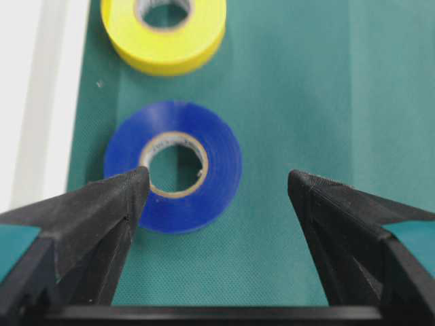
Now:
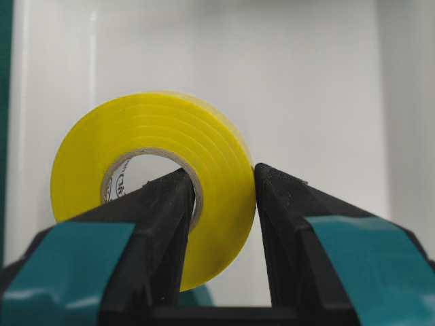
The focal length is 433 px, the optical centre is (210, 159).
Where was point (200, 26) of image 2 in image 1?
out of view
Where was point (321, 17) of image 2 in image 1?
out of view
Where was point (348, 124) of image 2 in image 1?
out of view
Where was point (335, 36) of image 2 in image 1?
out of view
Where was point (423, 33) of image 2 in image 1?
out of view
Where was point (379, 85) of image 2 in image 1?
out of view
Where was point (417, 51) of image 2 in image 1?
out of view
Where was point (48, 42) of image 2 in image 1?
out of view
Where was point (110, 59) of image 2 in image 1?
out of view
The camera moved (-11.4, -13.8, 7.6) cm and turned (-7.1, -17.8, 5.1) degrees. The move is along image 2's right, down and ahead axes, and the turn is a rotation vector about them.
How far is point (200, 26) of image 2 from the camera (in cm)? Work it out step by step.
Match in image 1: out of view, so can't triangulate
Depth ≈ 23.6 cm
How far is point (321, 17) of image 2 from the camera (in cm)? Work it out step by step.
Match in image 1: out of view, so can't triangulate
Depth ≈ 21.8 cm
